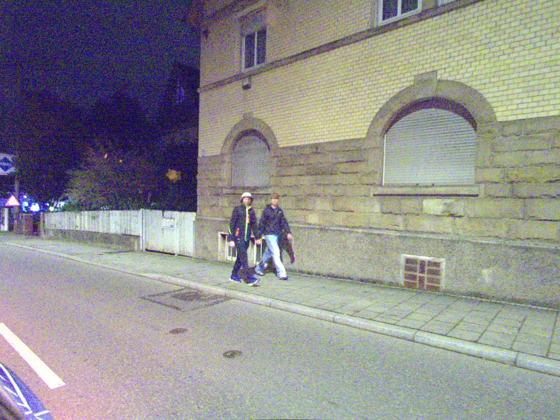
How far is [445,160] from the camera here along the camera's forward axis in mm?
6037

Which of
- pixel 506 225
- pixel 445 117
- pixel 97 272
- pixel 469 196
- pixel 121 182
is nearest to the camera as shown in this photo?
pixel 506 225

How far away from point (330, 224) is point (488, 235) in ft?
9.81

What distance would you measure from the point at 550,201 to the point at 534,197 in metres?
0.20

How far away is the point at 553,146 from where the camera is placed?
4.79 metres

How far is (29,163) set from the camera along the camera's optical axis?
1077 inches

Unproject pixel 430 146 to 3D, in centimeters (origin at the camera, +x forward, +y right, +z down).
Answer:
(618, 270, -111)

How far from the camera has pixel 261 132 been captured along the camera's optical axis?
918 centimetres

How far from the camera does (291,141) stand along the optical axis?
8169 millimetres

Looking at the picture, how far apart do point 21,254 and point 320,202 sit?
516 inches

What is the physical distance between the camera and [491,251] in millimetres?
5273

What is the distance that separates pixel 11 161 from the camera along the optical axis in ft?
96.3

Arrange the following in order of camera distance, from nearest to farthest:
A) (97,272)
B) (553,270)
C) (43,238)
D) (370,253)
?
1. (553,270)
2. (370,253)
3. (97,272)
4. (43,238)

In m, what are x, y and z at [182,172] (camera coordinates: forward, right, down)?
(24.47, -6.75, -2.57)

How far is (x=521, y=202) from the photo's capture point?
5.07 m

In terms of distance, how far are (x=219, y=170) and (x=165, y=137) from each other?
32.5 meters

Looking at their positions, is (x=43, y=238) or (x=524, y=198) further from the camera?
(x=43, y=238)

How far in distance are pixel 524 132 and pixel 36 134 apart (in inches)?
1267

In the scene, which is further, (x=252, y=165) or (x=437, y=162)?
(x=252, y=165)

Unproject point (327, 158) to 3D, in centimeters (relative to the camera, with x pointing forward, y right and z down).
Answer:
(740, 102, -106)

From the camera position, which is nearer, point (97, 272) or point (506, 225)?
point (506, 225)

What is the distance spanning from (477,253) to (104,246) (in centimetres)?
1447

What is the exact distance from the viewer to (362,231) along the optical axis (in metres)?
6.81
